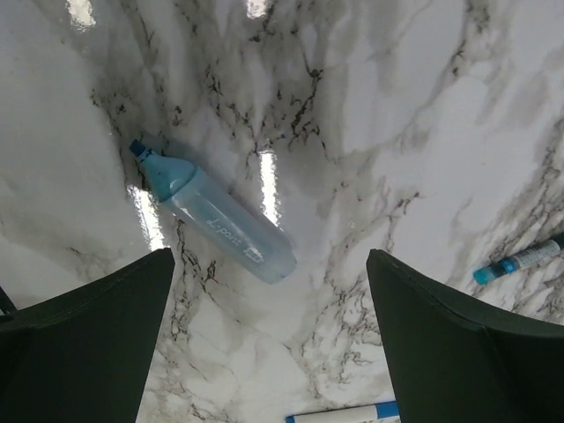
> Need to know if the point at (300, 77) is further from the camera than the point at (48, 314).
Yep
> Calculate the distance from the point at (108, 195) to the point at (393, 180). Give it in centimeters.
They're about 14.0 cm apart.
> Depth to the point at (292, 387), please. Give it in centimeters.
28.8 cm, roughly.
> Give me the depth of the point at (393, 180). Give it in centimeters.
About 18.4 cm.
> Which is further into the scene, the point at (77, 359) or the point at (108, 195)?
The point at (108, 195) is deeper.
